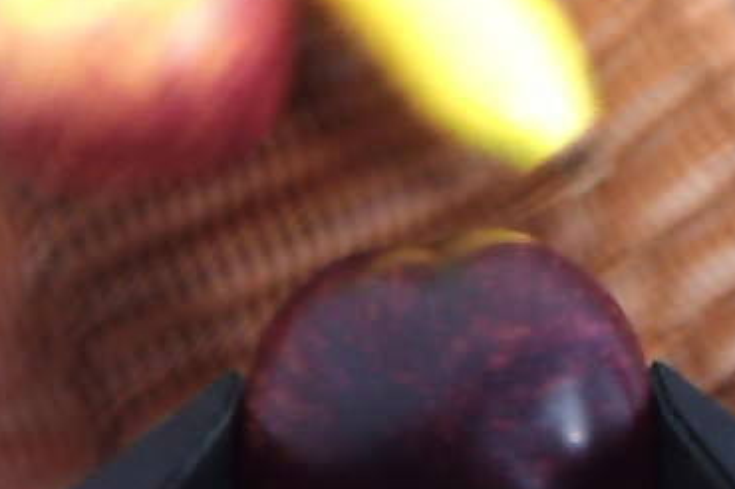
Wrist camera view: which way, up or down, to aim the gripper at the red-yellow fruit? Answer in a sentence. To line up on the red-yellow fruit, the camera view shows the gripper should go up.
Should you shift left or right to be lined up with the red-yellow fruit? Answer in a sentence. Compared with the jaws, the red-yellow fruit is off to the left.
What's the remaining forward stroke to the red-yellow fruit in centimeters? Answer in a sentence. The approach depth from the fingertips to the red-yellow fruit is about 5.8 centimeters.
